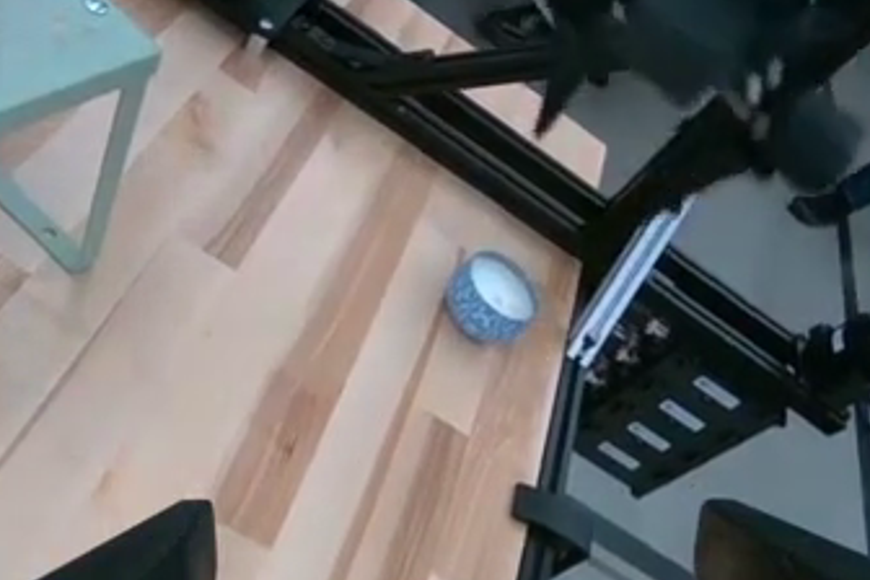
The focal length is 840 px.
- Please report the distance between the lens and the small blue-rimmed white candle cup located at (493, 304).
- 65.1 centimetres
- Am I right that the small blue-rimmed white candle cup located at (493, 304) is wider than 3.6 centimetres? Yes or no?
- yes
